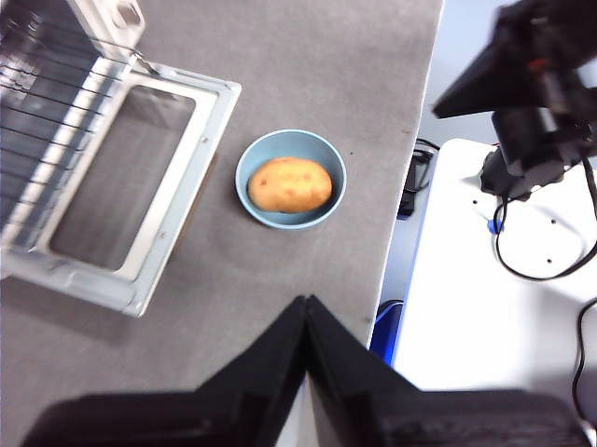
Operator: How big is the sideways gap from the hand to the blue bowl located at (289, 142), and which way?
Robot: left 1.9 centimeters
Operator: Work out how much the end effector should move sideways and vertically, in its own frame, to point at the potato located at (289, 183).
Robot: left 1.8 centimeters and down 4.6 centimeters
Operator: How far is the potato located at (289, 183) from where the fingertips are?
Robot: 33.3 centimeters
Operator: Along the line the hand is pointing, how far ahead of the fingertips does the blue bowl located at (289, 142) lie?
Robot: 37.9 centimeters
